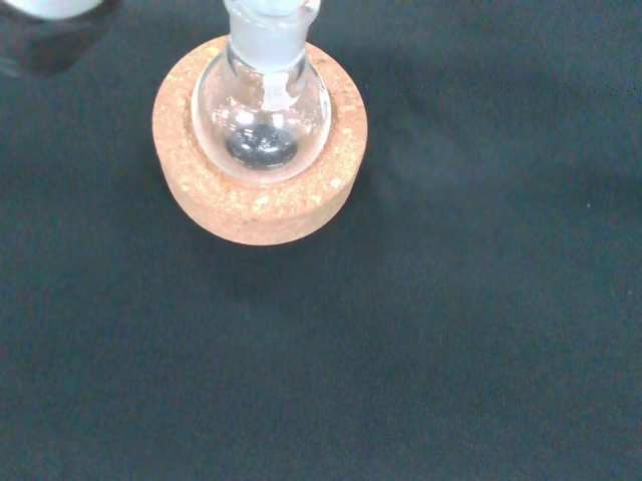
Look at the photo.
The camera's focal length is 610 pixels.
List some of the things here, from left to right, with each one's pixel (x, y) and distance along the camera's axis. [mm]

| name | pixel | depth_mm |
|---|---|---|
| cork ring stand | [230, 208] | 214 |
| clear glass flask | [261, 112] | 205 |

